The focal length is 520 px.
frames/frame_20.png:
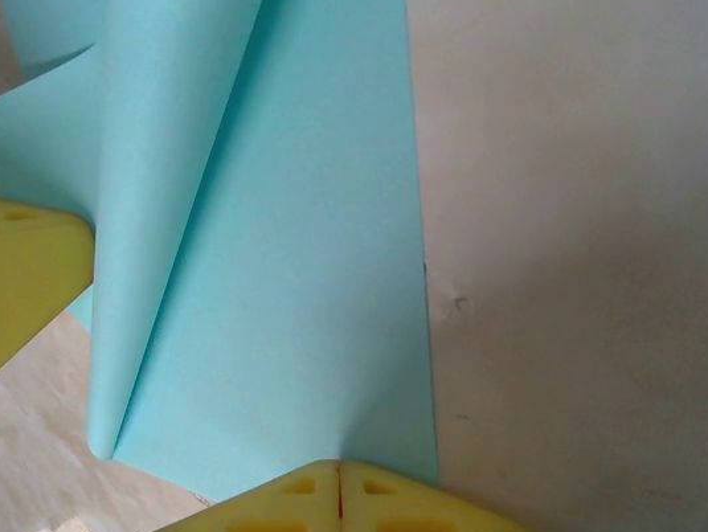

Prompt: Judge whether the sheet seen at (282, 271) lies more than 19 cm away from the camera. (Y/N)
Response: N

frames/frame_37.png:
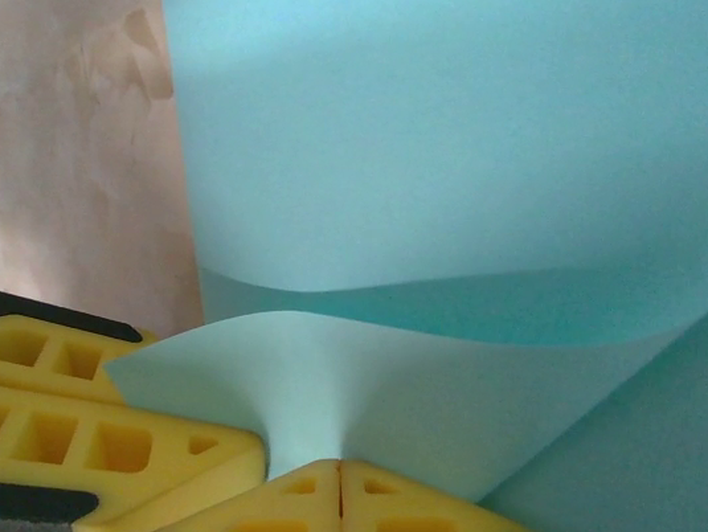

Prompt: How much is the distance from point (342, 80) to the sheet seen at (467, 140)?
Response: 2.4 cm

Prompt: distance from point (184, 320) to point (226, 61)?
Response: 5.9 cm

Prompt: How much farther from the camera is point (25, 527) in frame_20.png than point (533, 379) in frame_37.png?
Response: 14.1 cm

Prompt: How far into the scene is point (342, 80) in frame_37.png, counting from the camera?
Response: 8.2 cm

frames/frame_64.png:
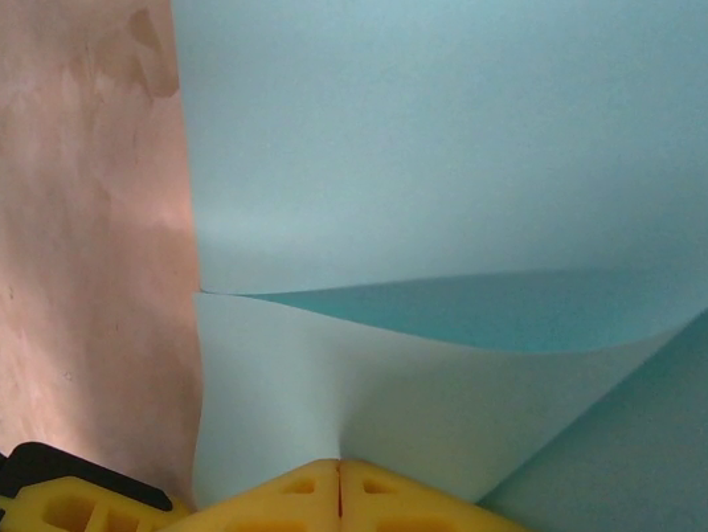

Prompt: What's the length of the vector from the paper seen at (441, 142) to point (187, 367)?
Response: 8.4 cm

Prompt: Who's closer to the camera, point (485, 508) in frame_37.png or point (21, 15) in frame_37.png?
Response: Point (485, 508) in frame_37.png

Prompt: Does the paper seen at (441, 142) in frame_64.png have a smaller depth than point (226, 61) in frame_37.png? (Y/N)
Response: Y

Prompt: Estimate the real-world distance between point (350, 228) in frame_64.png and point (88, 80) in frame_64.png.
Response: 10.0 cm

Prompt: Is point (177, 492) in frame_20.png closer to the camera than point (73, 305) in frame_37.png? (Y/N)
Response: Y

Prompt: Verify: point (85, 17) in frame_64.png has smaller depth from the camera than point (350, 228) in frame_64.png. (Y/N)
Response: N

